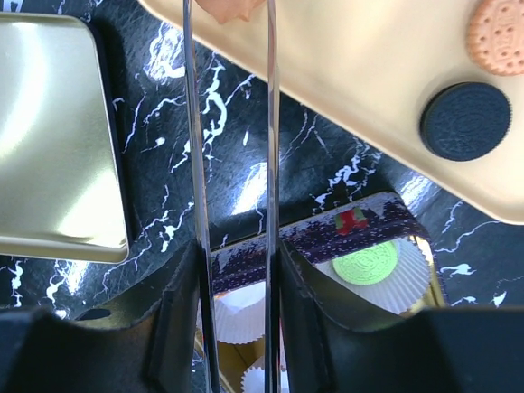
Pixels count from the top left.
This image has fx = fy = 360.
> When laying out callouts, which side of the orange cookie near (498, 27), right or left, is farther from the gripper?
Right
> Horizontally speaking, is the orange cookie near (498, 27) between the green cookie near (368, 266) and the right edge of the image?
Yes
> If the camera panned left, would the green cookie near (368, 266)'s distance from the centre of the view grow?
Yes
> Suppose a robot must pull the tray near (34, 190), not push it, so it lines up with the image centre. Which side of the tray near (34, 190) should the gripper hold, right or left?
Right
> If a grasp were aimed at the exact centre of this view, on which side of the tray near (34, 190) would the gripper close, right or left?
Right
